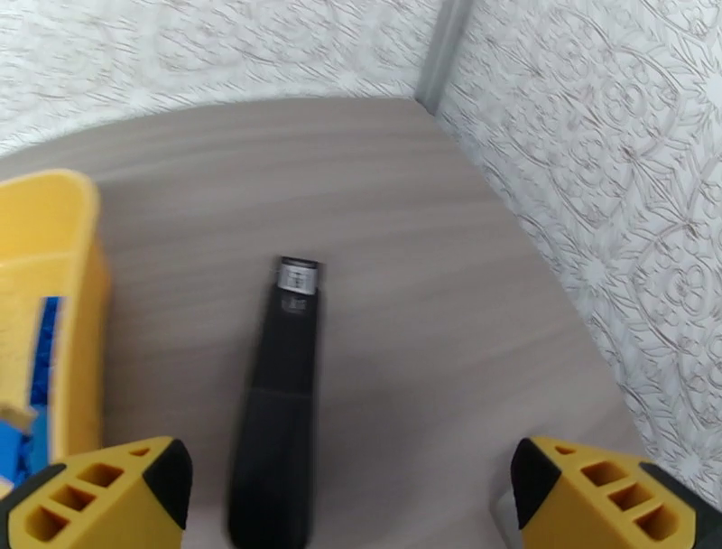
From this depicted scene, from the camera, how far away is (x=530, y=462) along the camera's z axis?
0.082 m

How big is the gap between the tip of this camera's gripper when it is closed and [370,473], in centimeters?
8.6

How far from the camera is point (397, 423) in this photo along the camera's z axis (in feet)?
0.597

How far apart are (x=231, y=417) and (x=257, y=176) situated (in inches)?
7.11

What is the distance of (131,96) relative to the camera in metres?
0.317

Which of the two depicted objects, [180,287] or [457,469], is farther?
[180,287]

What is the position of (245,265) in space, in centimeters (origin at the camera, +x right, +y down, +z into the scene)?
(-6.8, -0.7, 22.4)

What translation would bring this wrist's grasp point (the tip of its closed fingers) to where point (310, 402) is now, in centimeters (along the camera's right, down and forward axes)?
(-1.9, -0.7, 3.5)

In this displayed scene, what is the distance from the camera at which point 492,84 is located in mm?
366

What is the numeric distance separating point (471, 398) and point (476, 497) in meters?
0.057

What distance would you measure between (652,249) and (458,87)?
307 mm

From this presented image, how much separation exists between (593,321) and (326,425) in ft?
0.867

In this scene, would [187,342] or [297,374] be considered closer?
[297,374]

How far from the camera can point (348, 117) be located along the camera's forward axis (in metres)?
0.347

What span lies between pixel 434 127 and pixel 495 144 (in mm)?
74

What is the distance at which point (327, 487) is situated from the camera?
156mm

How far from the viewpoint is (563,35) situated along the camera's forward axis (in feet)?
0.843

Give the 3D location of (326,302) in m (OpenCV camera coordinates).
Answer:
(-0.018, 0.014, 0.219)

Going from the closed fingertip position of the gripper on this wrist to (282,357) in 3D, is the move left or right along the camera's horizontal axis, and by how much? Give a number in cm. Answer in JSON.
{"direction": "left", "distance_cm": 3.0}

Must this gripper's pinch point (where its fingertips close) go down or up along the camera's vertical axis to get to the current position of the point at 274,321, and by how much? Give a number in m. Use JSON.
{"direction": "up", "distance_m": 0.032}

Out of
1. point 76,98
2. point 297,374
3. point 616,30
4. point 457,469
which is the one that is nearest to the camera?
point 297,374

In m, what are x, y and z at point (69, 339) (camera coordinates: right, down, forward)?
(-0.107, 0.023, 0.107)

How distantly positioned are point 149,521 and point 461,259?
23.9 centimetres

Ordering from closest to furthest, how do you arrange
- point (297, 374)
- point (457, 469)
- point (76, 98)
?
point (297, 374)
point (457, 469)
point (76, 98)

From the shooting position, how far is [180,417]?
161 millimetres

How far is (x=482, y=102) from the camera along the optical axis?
388 millimetres

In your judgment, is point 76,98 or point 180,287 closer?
point 180,287
